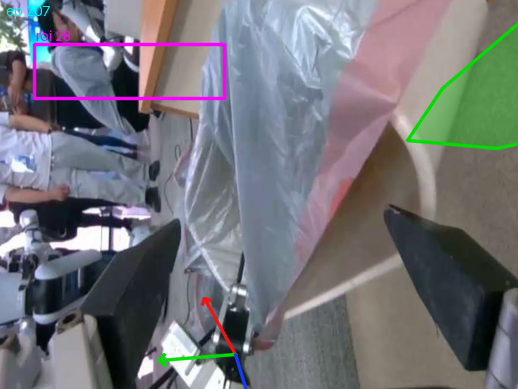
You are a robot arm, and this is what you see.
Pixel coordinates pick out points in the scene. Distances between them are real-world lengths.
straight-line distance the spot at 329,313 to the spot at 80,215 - 218.4 centimetres
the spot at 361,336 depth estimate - 58.0 centimetres
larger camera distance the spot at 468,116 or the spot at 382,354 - The spot at 382,354
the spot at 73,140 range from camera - 205.9 centimetres
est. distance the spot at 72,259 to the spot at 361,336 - 198.2 centimetres
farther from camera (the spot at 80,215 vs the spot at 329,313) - The spot at 80,215
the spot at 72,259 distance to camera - 187.1 centimetres
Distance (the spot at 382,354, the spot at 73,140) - 230.9 centimetres
